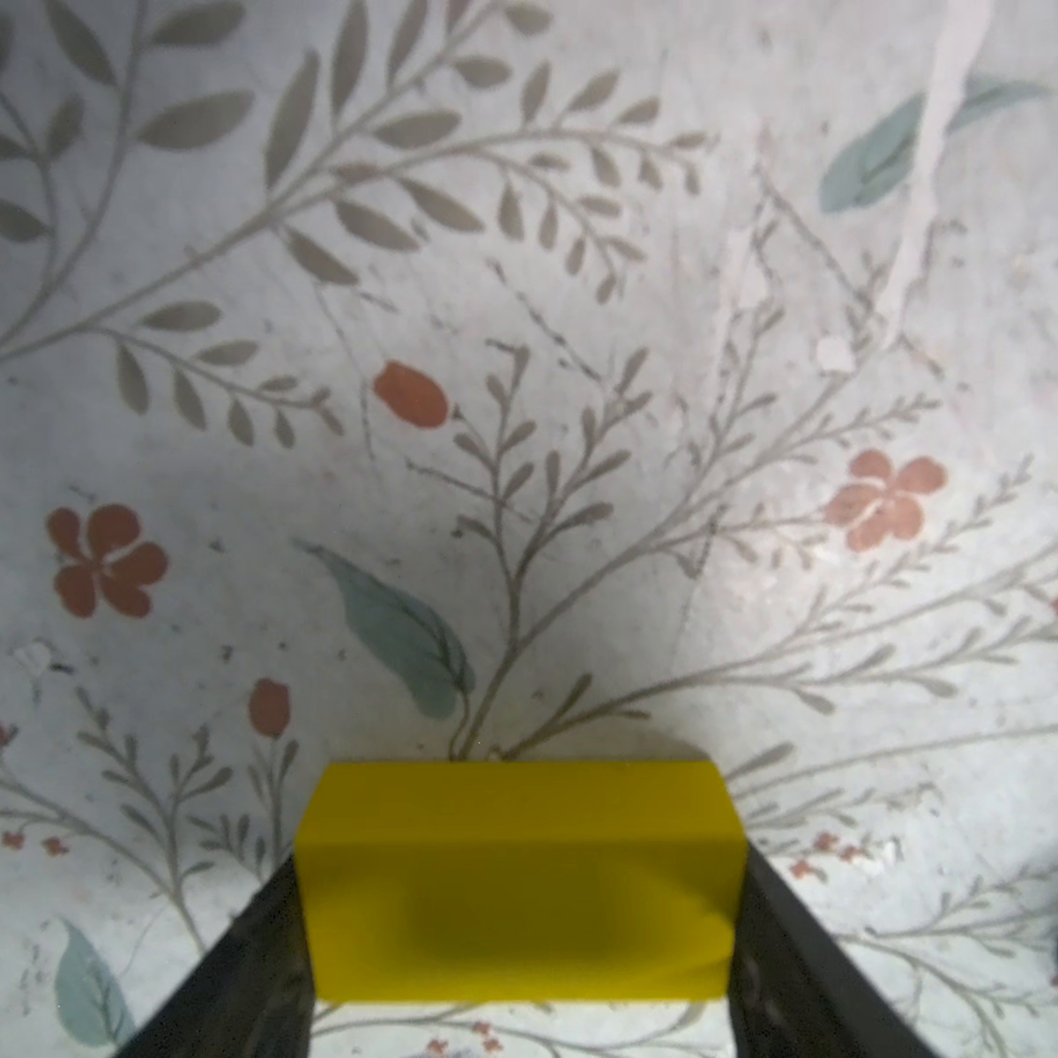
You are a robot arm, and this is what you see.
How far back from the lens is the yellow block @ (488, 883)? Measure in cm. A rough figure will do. 8
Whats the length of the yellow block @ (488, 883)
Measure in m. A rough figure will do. 0.06
